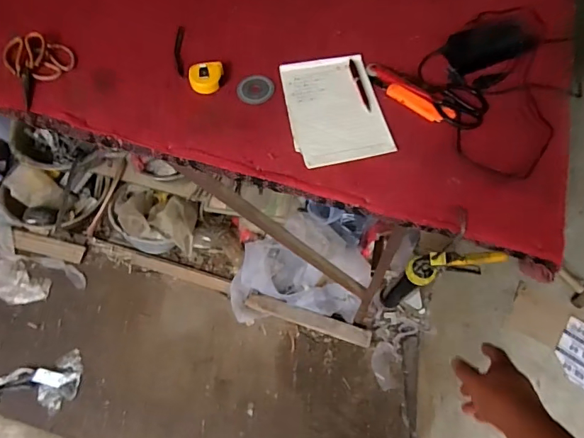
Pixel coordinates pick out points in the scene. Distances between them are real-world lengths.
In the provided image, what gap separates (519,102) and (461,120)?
5.09 inches

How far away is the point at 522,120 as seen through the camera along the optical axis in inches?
34.74

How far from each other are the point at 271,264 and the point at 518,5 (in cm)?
103.1

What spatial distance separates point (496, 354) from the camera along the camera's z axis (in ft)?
2.069

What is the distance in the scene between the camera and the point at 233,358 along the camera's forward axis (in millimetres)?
1490

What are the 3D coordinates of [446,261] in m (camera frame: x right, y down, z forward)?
(0.323, 0.090, 0.931)

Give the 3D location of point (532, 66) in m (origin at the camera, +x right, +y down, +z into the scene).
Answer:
(0.506, -0.320, 0.936)

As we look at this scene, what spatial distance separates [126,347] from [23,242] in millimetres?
587

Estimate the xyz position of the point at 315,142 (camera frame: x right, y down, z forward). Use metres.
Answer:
(0.046, -0.149, 0.870)

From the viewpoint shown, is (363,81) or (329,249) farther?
(329,249)

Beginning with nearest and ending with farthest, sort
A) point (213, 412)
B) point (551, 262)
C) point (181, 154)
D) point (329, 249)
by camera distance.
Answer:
point (551, 262)
point (181, 154)
point (213, 412)
point (329, 249)

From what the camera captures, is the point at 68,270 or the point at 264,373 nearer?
the point at 264,373

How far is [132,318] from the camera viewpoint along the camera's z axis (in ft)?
5.117

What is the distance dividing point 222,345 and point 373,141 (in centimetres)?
95.3

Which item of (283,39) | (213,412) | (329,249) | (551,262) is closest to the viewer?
(551,262)

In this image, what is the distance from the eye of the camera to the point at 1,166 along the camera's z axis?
1.759 m

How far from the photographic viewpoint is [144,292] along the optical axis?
62.90 inches

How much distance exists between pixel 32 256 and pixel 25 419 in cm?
56.7

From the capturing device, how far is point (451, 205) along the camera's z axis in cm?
81.1

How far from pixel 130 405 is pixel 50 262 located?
2.018ft

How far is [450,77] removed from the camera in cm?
94.1

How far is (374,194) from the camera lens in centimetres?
82.5

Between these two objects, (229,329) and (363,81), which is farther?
(229,329)
